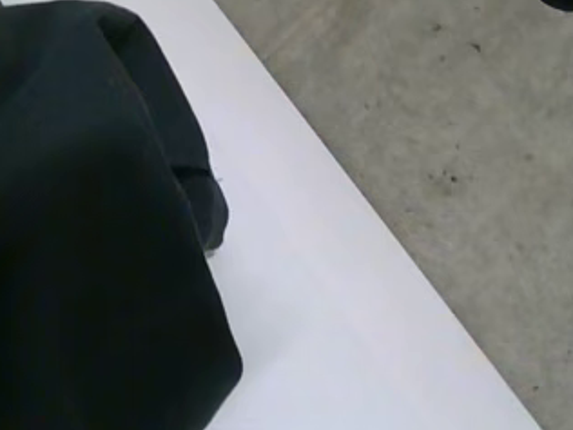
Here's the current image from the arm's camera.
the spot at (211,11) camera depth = 70.5 cm
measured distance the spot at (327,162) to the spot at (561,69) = 22.1 cm
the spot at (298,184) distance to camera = 61.0 cm
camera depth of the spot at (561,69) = 59.5 cm
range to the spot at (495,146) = 63.4 cm
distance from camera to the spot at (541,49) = 59.8 cm
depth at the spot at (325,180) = 64.9 cm
